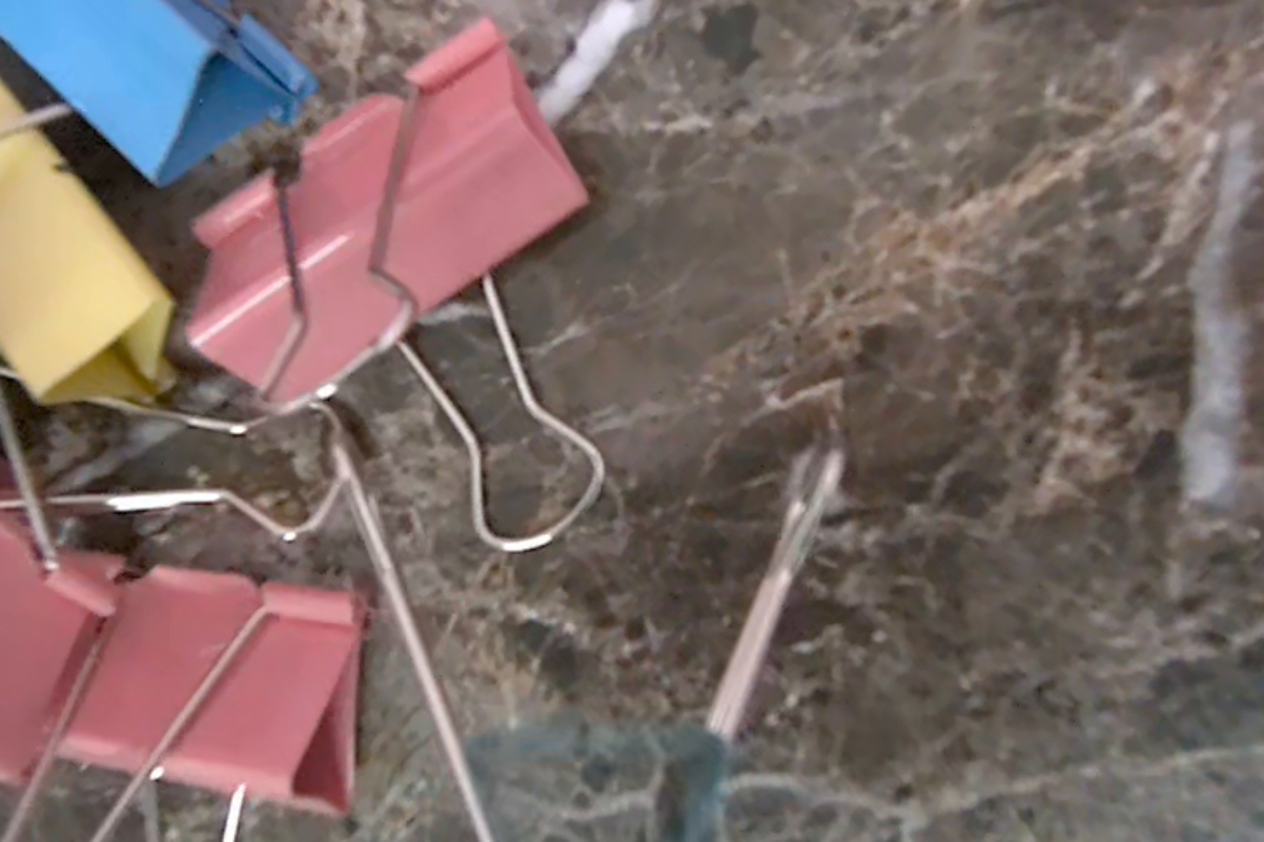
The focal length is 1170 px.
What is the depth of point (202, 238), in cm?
17.3
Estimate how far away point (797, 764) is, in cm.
14.9
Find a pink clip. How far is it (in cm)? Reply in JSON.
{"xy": [440, 184], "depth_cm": 14.6}
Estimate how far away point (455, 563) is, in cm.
16.2
